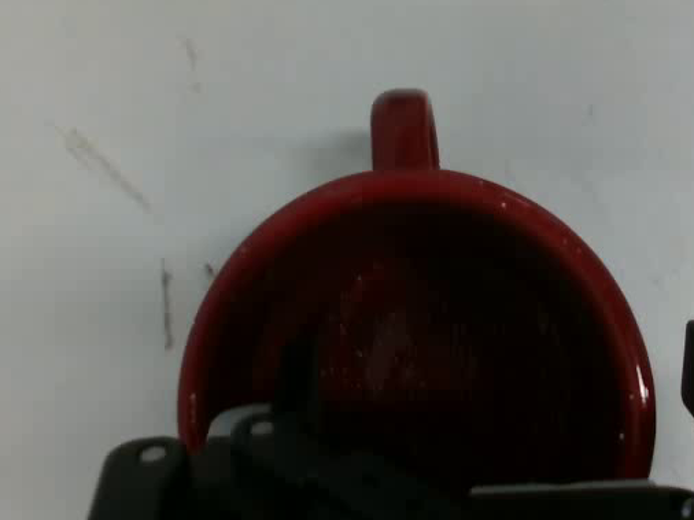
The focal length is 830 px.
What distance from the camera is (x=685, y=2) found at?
0.842ft

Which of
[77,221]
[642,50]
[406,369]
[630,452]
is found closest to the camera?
[630,452]

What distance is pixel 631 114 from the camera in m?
0.256

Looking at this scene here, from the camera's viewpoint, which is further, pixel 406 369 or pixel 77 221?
pixel 77 221

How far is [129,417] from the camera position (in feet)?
0.900

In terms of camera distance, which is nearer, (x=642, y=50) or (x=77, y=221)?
(x=642, y=50)

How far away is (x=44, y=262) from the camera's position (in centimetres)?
28.3

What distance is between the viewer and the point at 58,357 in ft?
0.914

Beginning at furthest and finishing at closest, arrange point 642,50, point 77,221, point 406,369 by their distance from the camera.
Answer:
point 77,221, point 642,50, point 406,369

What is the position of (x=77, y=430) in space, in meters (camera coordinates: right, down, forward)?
(-0.088, 0.056, 0.275)

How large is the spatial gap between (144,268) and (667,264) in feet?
0.546

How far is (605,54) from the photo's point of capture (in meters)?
0.259

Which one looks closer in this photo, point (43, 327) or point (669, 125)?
point (669, 125)

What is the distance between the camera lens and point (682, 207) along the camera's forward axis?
251mm

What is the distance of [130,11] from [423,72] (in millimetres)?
103

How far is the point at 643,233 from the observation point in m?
0.252

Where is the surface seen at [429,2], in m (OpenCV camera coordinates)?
(0.027, -0.084, 0.270)

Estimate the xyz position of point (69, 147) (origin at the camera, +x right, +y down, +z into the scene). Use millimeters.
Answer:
(-94, -38, 286)

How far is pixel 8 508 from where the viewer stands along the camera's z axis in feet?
0.904

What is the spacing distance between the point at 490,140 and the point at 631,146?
43 mm

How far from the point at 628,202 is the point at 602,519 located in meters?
0.163

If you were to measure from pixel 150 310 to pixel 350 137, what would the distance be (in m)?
0.087

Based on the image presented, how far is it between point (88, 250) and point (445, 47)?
0.136 m
